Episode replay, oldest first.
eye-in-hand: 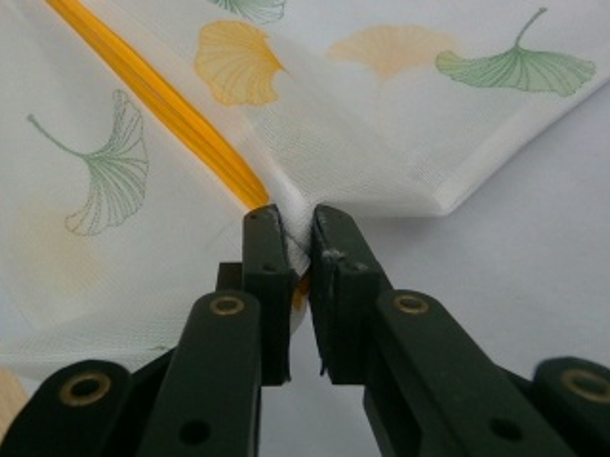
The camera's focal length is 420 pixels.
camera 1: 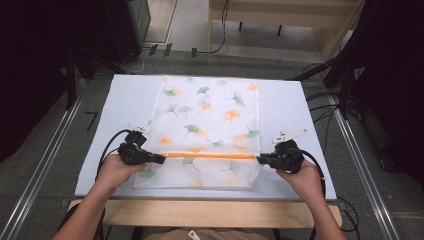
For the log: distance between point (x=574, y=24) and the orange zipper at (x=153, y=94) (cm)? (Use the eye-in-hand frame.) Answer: 17.3 centimetres
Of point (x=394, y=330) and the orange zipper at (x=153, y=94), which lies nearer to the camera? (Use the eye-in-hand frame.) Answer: point (x=394, y=330)
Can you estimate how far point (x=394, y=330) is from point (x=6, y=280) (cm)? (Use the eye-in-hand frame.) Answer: 17.5 centimetres
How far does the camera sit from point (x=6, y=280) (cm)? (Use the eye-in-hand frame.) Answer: 16.7 centimetres
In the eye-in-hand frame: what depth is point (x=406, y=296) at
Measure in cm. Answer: 7.4 centimetres
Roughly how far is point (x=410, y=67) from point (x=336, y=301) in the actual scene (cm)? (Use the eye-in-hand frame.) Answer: 13.7 centimetres
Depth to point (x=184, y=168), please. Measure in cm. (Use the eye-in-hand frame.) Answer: 16.0 centimetres
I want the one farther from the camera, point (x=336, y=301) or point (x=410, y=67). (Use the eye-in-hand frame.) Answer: point (x=410, y=67)
